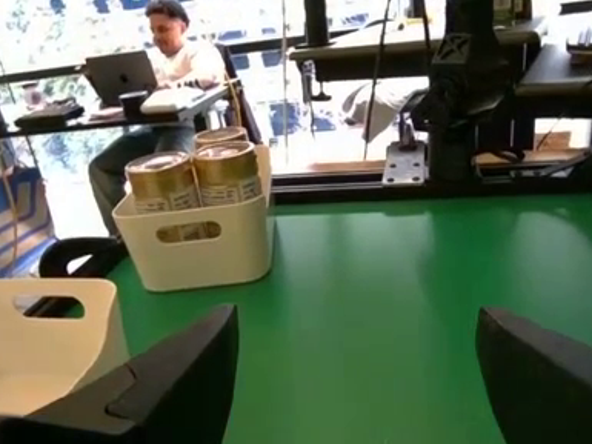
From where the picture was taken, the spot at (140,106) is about 197 cm away.
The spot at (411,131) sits 72 cm from the camera.
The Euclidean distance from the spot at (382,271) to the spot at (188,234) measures 18 cm.
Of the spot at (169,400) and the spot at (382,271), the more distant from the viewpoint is the spot at (382,271).
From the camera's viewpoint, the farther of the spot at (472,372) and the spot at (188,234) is the spot at (188,234).
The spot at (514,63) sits 83 cm from the camera.
